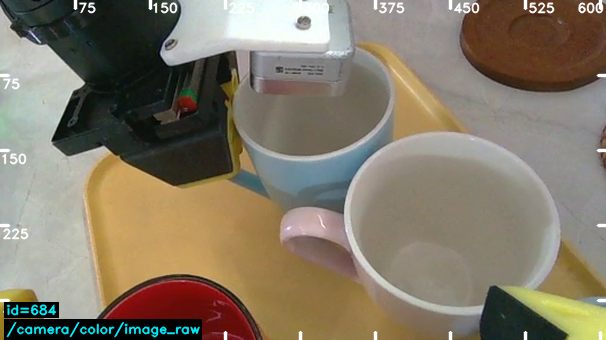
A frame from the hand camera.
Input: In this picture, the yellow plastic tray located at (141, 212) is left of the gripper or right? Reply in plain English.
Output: Left, as far as I can tell.
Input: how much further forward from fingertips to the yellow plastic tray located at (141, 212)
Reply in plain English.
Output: 0.211 m along the approach axis.
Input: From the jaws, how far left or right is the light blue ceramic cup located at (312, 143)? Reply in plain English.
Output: Estimate: 0.031 m right.
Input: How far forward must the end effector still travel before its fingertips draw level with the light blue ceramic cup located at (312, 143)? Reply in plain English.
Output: Around 0.168 m forward.
